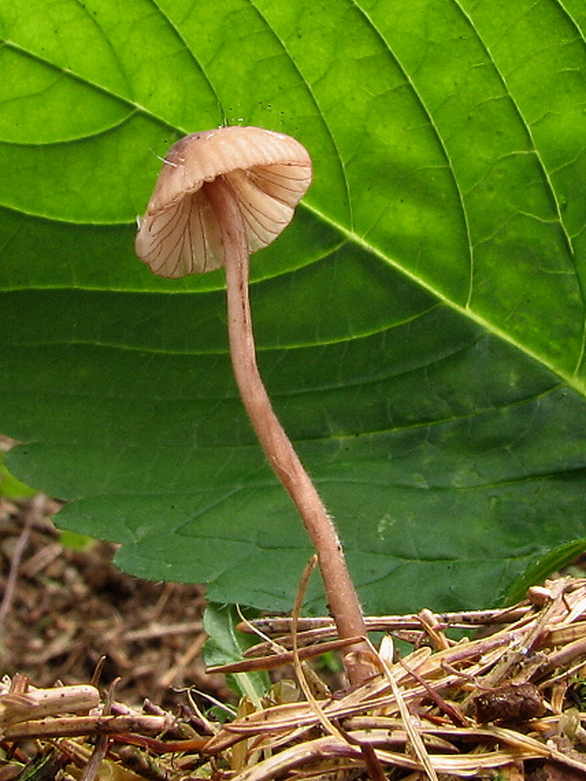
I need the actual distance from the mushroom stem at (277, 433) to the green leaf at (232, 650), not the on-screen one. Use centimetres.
3.2 centimetres or so.
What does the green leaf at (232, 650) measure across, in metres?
0.007 metres, roughly.
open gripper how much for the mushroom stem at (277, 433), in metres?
That'd be about 0.003 metres.
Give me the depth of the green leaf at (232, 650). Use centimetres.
I'd say 16.9 centimetres.
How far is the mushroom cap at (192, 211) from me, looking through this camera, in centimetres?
It's roughly 16.7 centimetres from the lens.
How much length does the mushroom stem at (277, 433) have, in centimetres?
Approximately 5.7 centimetres.
